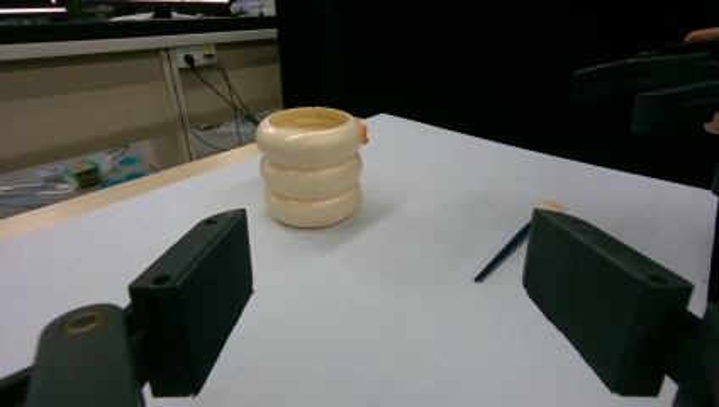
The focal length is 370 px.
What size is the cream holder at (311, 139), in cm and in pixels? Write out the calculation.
True size ≈ 9.8 cm
Opposite edges: (260, 167), (362, 167)
Apparent size = 362 − 260 = 102 px
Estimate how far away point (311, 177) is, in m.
0.336
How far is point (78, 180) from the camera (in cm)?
187.1
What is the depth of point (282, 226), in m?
0.373
